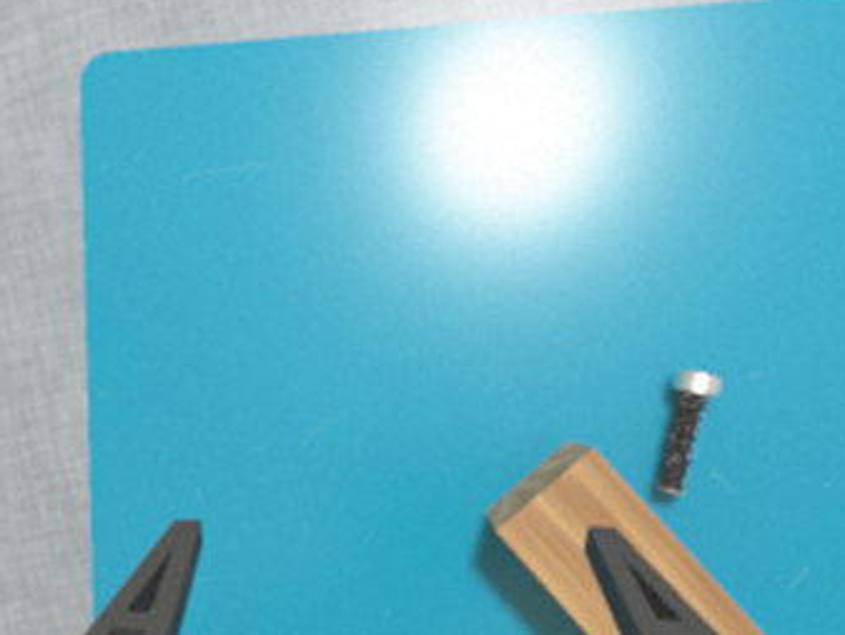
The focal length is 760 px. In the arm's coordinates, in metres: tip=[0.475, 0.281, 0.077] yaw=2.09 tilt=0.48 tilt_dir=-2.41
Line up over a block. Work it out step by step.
Block: pixel (562, 565)
Spot straight below the gripper: (408, 467)
Gap right in the picture ≈ 0.048 m
Gap up in the picture ≈ -0.025 m
Picture right, in the arm's axes = (cos(yaw), sin(yaw)) = (cos(2.09), sin(2.09)) = (-0.496, 0.868)
Picture up, in the arm's axes = (-sin(yaw), cos(yaw)) = (-0.868, -0.496)
Move = gap right × picture right + gap up × picture up = 0.048 × (-0.496, 0.868) + (-0.025) × (-0.868, -0.496) = (-0.002, 0.054) m
Goal = tip + move = (0.475, 0.281) + (-0.002, 0.054) = (0.473, 0.335) m
Distance to move = √((-0.002)² + 0.054²) = 0.054 m
Already lined up (within 0.02 m)? 0.054 ≥ 0.02, so no
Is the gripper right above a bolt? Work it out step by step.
Bolt: pixel (688, 425)
Spot straight below the gripper: (408, 467)
Gap right in the picture ≈ 0.094 m
Gap up in the picture ≈ 0.018 m
Picture right, in the arm's axes = (cos(yaw), sin(yaw)) = (cos(2.09), sin(2.09)) = (-0.496, 0.868)
Picture up, in the arm's axes = (-sin(yaw), cos(yaw)) = (-0.868, -0.496)
Move = gap right × picture right + gap up × picture up = 0.094 × (-0.496, 0.868) + 0.018 × (-0.868, -0.496) = (-0.062, 0.073) m
Goal = tip + move = (0.475, 0.281) + (-0.062, 0.073) = (0.413, 0.354) m
Distance to move = √((-0.062)² + 0.073²) = 0.096 m
Lined up (within 0.02 m)? 0.096 ≥ 0.02, so no
